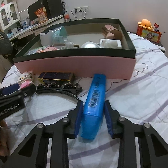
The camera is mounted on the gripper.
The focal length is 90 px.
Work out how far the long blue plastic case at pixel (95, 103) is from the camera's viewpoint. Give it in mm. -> 106
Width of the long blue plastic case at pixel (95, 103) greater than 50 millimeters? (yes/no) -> No.
